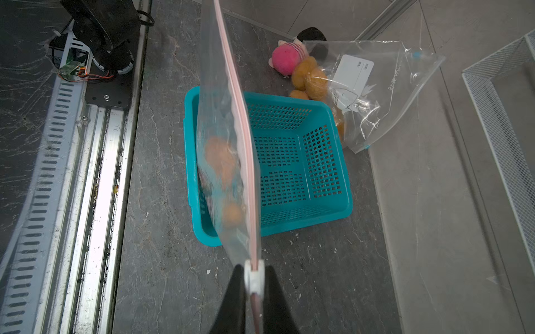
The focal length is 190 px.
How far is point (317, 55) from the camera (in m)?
0.485
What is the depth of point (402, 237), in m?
0.574
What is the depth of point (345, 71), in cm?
44.3
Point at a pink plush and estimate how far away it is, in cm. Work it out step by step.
Position in the image: (288, 54)
Opposite edges: (276, 48), (296, 65)
Size in pixels = sqrt((296 - 276)^2 + (65 - 48)^2) = 26 px
Real size ≈ 7.7 cm
Depth = focal length * real size / size in pixels = 190 * 7.7 / 26 = 56.3 cm
